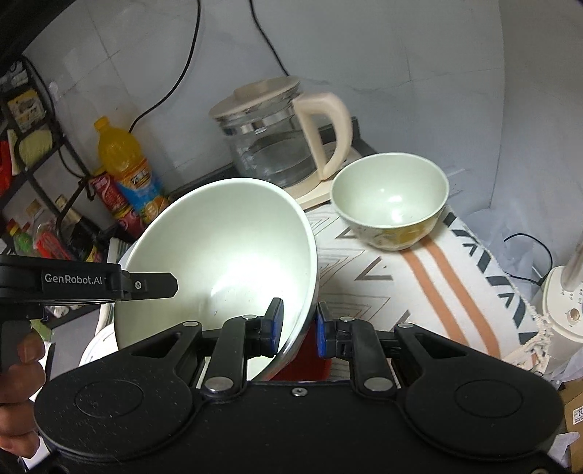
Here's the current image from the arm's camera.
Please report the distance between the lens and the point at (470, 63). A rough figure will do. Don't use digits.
fifty-one centimetres
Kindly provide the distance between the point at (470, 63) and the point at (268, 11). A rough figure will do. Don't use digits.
fifty-four centimetres
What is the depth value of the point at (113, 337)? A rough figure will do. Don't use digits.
thirty-six centimetres
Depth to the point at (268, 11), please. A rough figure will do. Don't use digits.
thirty-seven centimetres
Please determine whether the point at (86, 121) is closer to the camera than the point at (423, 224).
no
